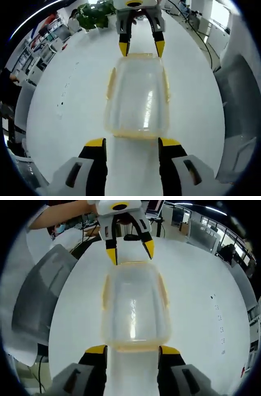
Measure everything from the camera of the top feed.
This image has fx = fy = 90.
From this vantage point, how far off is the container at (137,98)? approximately 22.6cm
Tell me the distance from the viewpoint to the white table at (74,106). approximately 24.2cm
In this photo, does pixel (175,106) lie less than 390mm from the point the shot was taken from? yes
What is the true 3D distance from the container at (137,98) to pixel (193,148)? approximately 20.5cm
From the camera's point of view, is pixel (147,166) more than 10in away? no
